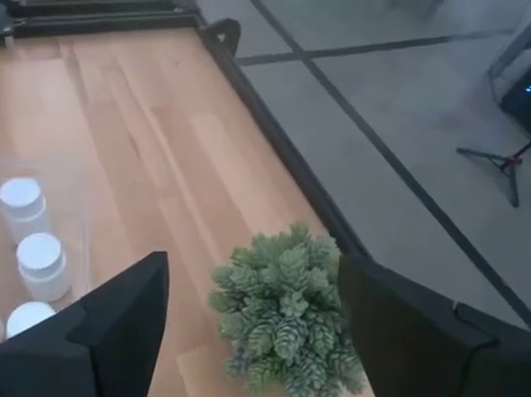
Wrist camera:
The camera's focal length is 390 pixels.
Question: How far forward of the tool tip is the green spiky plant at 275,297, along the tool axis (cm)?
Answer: The green spiky plant at 275,297: 17.1 centimeters.

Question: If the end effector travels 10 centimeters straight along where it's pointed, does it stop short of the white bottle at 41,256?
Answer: yes

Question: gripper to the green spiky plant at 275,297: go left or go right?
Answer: The green spiky plant at 275,297? right.

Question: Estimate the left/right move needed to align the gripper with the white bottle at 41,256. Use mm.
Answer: About 164 millimeters left, I think.

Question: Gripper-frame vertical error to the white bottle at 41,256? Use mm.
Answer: Move 99 millimeters down.

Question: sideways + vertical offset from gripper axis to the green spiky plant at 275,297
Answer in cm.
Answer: Go 3.7 centimeters right and 11.7 centimeters down.

